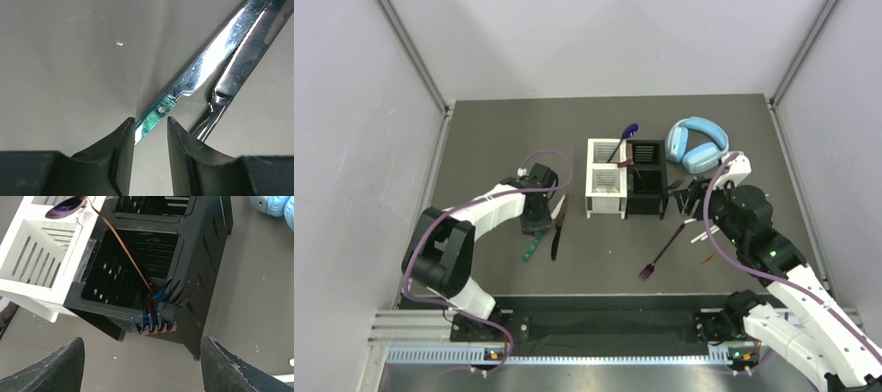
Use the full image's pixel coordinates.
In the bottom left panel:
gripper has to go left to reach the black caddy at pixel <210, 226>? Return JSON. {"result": false}
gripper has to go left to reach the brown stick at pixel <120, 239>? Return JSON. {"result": true}
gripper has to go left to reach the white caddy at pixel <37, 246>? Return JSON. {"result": true}
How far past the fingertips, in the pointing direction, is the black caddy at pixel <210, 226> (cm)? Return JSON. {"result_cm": 17.0}
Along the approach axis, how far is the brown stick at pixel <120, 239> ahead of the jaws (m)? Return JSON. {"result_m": 0.169}
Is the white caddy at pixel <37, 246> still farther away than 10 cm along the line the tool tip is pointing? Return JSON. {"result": true}
